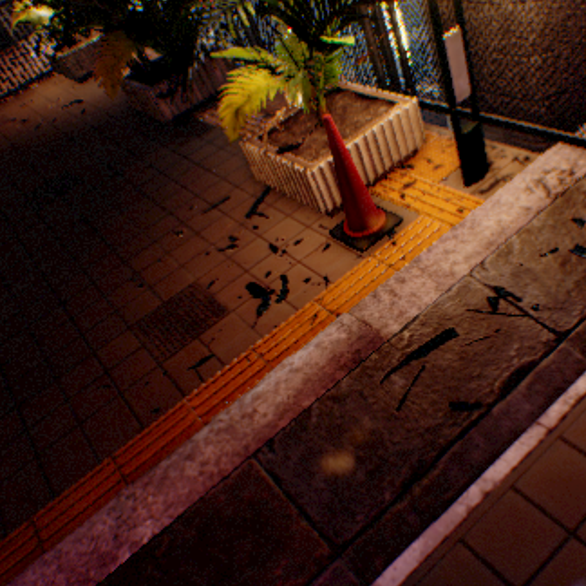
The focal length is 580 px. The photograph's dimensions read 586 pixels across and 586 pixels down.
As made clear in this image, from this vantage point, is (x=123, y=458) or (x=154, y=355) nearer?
(x=123, y=458)

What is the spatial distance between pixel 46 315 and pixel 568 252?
3945 mm

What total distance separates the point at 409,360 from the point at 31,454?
2.39 m

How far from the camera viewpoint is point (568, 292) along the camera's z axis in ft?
10.2

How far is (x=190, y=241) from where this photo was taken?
16.1 ft

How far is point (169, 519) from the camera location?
2.87 meters

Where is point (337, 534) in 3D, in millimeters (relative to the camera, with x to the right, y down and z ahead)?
(212, 1130, 2634)

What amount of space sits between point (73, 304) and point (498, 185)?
3400 millimetres

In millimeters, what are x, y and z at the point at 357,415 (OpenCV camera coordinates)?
(343, 642, 2974)

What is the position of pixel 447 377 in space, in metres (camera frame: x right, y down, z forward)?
(0.83, 0.45, 2.98)

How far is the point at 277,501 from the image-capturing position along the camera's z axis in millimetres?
2799

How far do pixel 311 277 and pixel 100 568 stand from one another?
6.91ft

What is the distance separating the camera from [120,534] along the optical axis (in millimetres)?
2921

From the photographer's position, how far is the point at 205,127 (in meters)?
6.64

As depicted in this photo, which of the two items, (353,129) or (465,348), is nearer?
(465,348)

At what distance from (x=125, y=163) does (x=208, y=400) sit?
402 cm

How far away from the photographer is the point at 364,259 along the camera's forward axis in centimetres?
388

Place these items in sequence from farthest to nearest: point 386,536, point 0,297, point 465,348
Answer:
point 0,297
point 465,348
point 386,536

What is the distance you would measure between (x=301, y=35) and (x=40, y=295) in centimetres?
301

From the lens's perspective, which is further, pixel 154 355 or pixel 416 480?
pixel 154 355

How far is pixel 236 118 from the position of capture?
4.57 meters

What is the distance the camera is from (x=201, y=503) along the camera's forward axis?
289 centimetres

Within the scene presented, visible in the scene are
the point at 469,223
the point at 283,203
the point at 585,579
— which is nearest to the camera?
the point at 585,579
